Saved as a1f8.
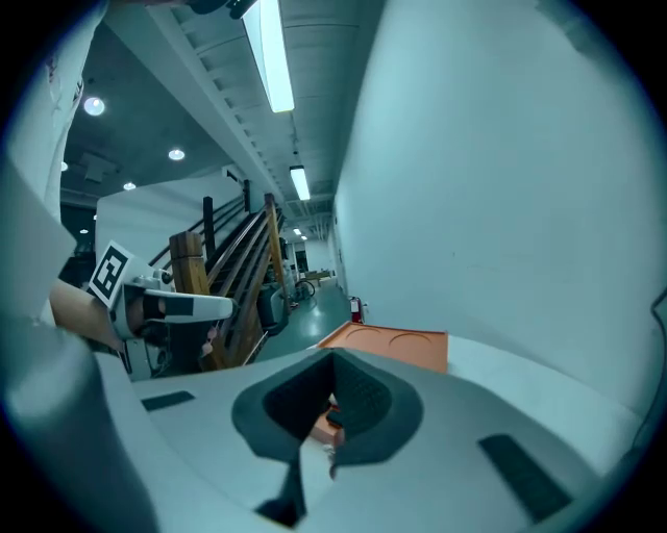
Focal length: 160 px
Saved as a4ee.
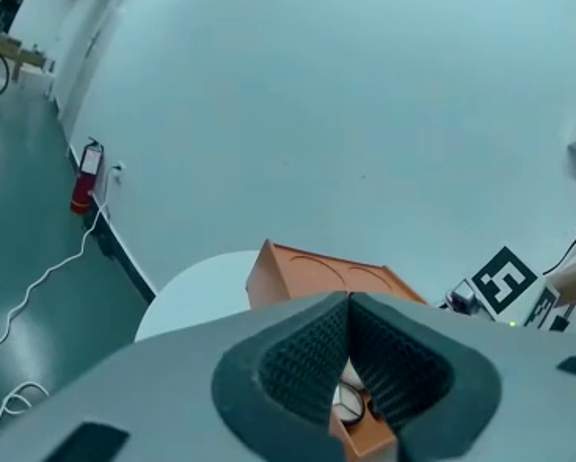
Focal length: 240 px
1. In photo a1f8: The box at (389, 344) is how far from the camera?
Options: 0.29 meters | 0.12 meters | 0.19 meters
0.29 meters
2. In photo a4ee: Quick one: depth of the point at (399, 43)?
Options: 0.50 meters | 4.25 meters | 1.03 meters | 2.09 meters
0.50 meters
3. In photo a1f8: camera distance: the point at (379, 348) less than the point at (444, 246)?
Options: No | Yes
Yes
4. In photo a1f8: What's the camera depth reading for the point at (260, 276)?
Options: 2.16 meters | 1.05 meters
2.16 meters
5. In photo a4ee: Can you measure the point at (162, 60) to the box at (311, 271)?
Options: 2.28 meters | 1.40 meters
1.40 meters
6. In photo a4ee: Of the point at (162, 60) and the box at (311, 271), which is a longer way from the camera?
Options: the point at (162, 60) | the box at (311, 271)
the point at (162, 60)
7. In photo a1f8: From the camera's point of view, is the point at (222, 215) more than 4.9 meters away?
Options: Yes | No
No
